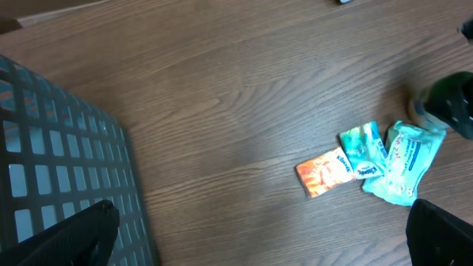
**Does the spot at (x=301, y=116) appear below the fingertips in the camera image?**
No.

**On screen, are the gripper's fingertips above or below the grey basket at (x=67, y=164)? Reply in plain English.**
The gripper's fingertips appear below the grey basket at (x=67, y=164) in the picture.

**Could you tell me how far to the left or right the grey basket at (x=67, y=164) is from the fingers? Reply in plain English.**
Probably 186 millimetres to the left.

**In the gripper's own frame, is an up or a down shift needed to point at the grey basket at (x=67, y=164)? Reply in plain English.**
It's down in the gripper's frame.

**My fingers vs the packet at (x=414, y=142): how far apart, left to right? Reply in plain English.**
About 234 millimetres to the right.

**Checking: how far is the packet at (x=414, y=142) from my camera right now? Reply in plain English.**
372 millimetres, roughly.

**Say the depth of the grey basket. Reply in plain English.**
Estimated at 254 millimetres.

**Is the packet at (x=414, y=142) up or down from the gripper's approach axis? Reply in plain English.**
It's down in the gripper's frame.

